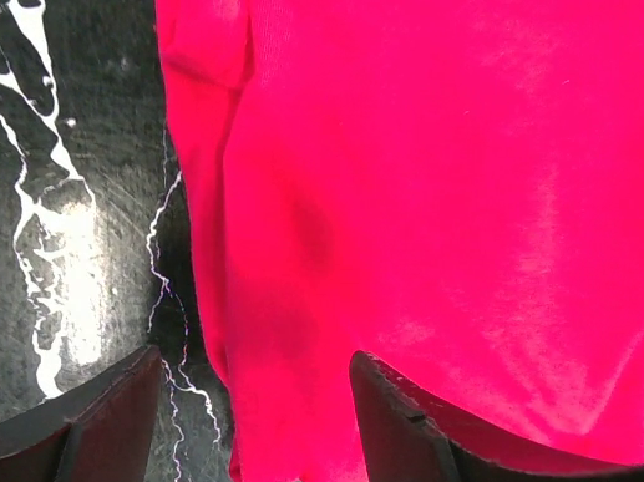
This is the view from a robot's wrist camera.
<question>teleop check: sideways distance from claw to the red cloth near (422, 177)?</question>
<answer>2.2 inches to the right</answer>
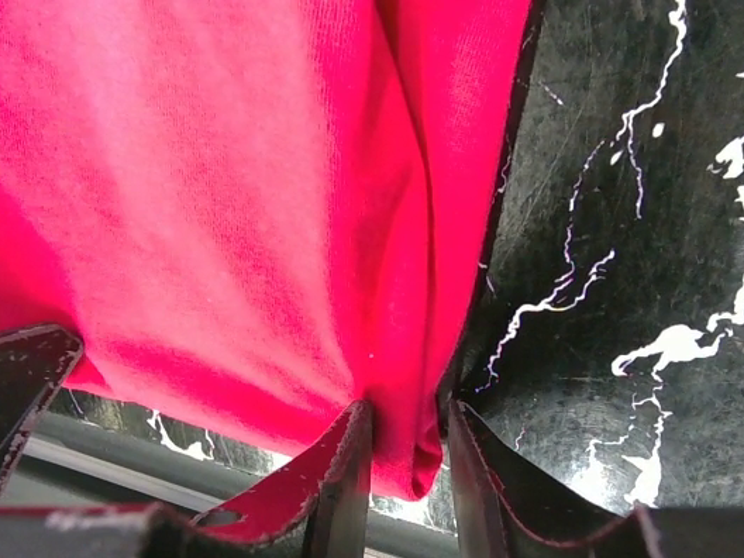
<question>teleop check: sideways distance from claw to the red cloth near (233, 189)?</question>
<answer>1.6 inches to the left</answer>
